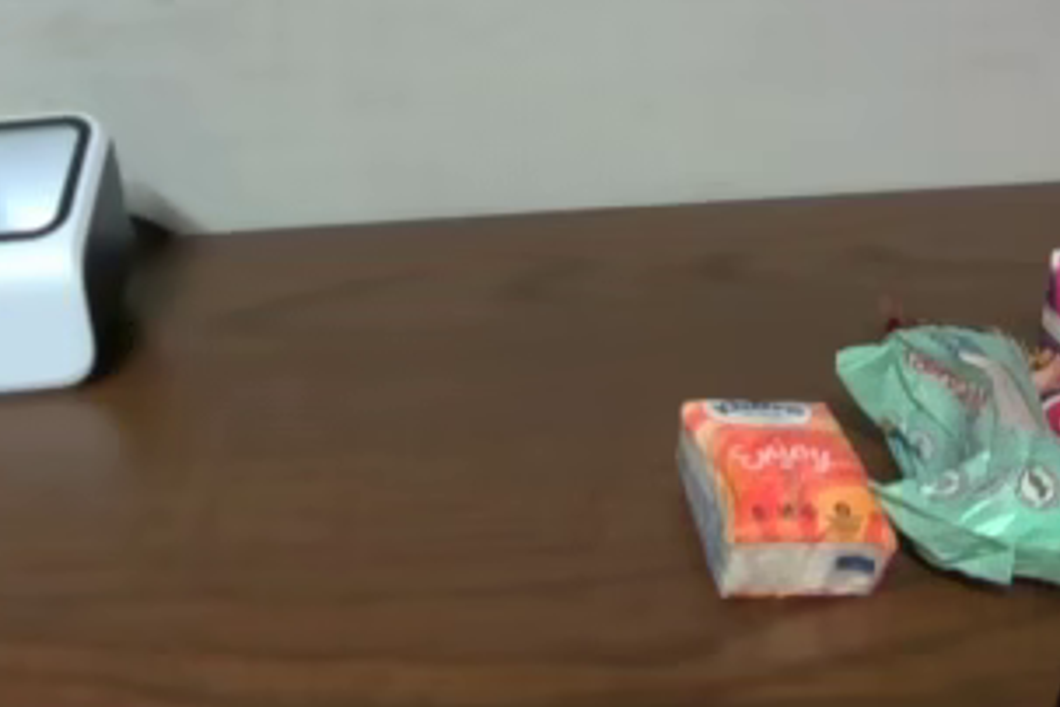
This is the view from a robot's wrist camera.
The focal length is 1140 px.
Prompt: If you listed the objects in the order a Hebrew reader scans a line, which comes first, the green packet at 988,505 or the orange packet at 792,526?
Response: The green packet

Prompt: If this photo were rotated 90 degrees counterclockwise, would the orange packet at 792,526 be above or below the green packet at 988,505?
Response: Below

